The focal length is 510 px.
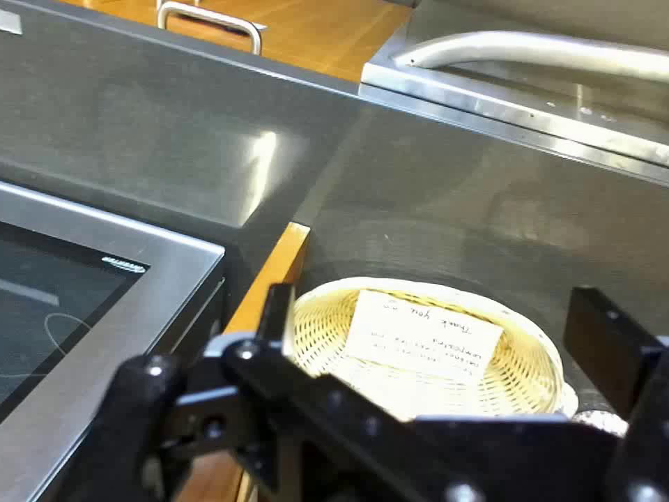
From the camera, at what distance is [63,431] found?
292 mm

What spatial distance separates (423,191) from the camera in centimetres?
39.8

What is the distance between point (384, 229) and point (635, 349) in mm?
302

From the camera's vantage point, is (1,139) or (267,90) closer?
(267,90)

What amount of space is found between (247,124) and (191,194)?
0.087 m

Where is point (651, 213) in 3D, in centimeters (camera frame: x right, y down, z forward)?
(22.8, -2.7, 36.6)

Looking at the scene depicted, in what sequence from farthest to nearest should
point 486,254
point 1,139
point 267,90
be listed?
point 1,139 → point 486,254 → point 267,90

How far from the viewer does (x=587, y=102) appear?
1.356 feet

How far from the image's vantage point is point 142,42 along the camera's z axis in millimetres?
382

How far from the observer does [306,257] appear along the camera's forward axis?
1.497 ft

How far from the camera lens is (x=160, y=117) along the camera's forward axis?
0.410m

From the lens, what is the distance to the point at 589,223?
0.381 metres

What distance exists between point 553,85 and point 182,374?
42.7cm

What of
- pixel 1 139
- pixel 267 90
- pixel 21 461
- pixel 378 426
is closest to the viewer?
pixel 378 426

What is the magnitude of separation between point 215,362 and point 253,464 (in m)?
0.024

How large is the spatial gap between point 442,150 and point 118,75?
0.841ft

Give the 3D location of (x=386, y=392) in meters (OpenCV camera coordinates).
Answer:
(0.048, 0.131, 0.473)

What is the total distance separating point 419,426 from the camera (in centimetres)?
9.1

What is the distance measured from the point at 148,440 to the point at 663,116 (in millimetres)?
465

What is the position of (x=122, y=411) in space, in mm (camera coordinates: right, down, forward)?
(-39, 30, 94)

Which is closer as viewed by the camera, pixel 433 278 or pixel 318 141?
pixel 318 141

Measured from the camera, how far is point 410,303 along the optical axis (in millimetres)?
440

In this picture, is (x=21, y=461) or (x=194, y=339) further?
(x=194, y=339)
